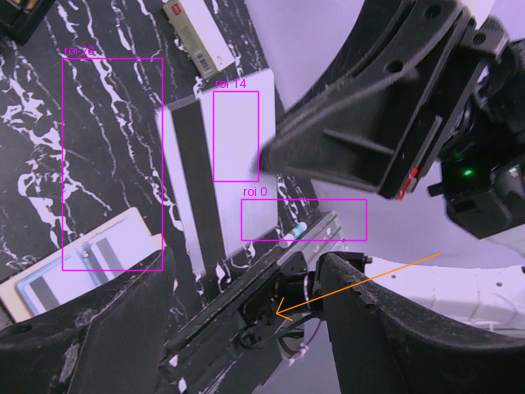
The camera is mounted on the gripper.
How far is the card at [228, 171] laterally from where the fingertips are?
7 mm left
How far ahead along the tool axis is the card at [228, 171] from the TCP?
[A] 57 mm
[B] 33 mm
B
